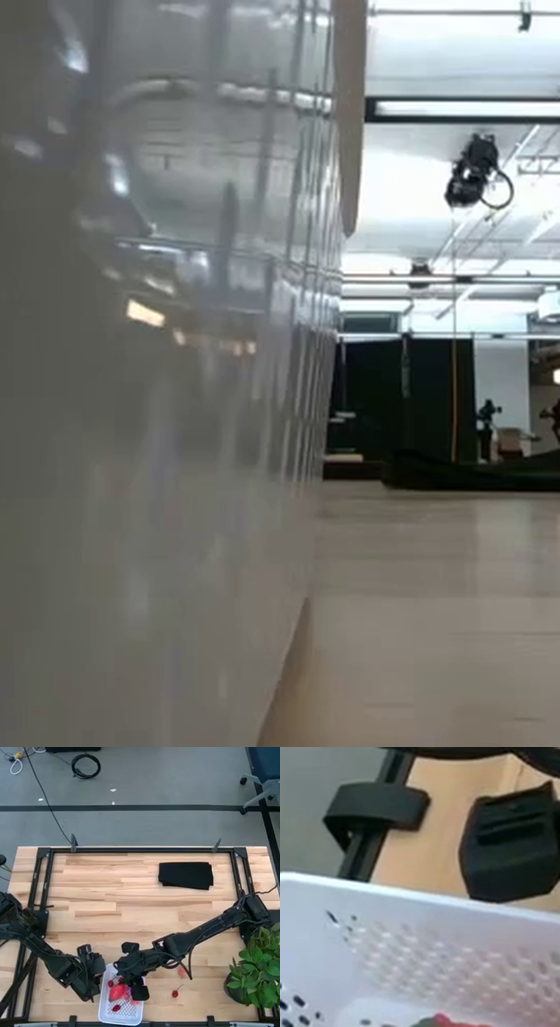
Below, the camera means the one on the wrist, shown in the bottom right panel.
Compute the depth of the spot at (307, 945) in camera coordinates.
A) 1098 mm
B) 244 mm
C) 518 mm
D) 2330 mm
B
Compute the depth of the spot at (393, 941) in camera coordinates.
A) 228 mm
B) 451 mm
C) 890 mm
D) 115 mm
A
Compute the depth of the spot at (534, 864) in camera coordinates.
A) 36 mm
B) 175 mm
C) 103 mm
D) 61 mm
B
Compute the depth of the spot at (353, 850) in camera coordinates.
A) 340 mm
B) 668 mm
A
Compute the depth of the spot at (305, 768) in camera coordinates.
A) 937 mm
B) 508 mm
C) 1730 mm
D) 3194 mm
C
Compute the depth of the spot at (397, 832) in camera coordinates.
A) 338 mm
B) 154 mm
A
